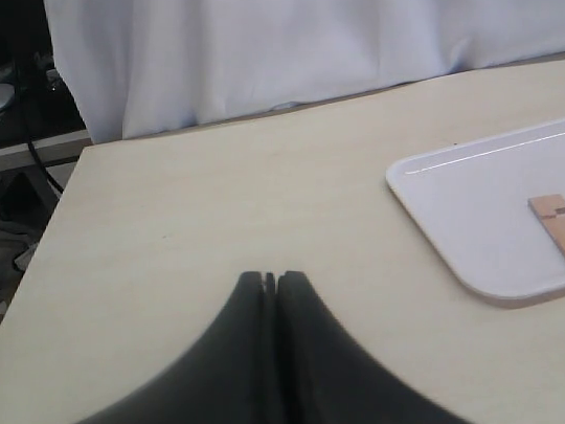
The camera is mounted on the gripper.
- more distant of the tray seen at (470, 198) / the point at (511, 378): the tray seen at (470, 198)
- camera range to the point at (419, 373): 31.9 cm
- closer: the point at (356, 134) or the point at (90, 246): the point at (90, 246)
- the point at (546, 157) depth (from camera): 48.2 cm
- depth of the point at (167, 89): 65.5 cm
- the point at (468, 98) camera distance: 61.4 cm
